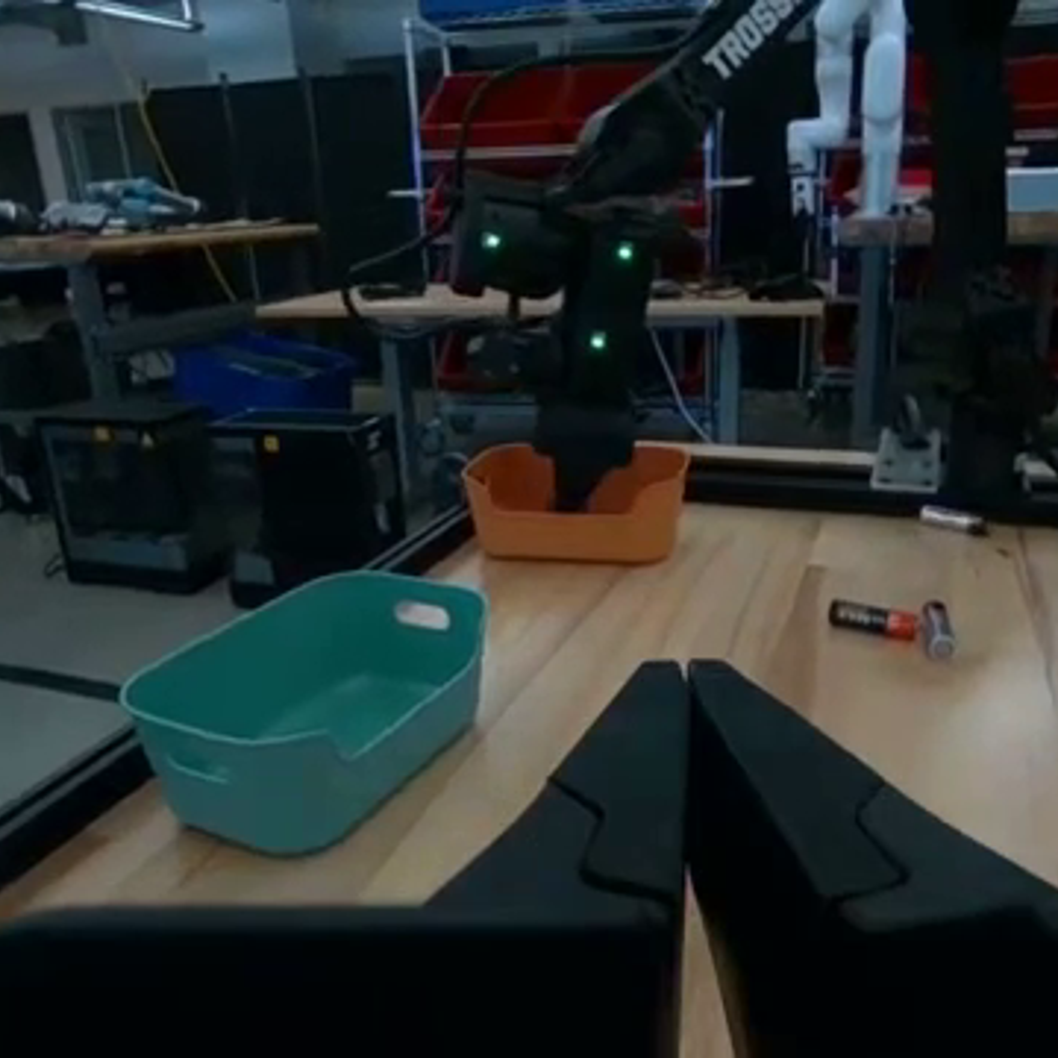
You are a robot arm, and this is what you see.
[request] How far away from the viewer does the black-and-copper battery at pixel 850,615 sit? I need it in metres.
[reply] 0.545 m
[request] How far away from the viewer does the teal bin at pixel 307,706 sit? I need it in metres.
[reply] 0.471 m
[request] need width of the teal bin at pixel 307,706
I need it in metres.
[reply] 0.154 m
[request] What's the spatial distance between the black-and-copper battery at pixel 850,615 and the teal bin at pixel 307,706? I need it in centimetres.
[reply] 30.1 cm
